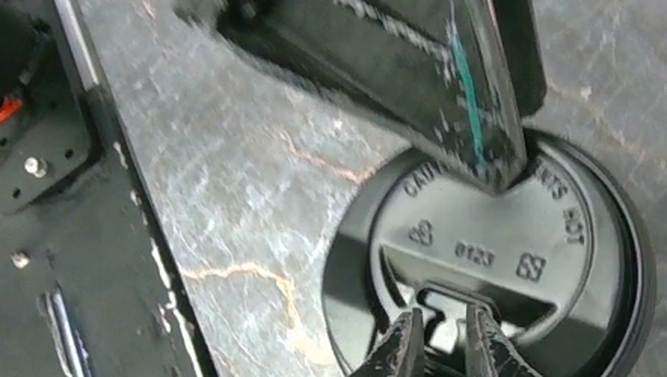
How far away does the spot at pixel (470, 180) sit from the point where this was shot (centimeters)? 16.6 centimeters.
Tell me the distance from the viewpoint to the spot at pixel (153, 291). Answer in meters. 0.351 meters.
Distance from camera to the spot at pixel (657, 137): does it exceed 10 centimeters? Yes.
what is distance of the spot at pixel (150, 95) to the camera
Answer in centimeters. 40.3 centimeters.
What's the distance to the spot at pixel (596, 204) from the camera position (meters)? 0.153 meters.
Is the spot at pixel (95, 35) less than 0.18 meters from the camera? No.
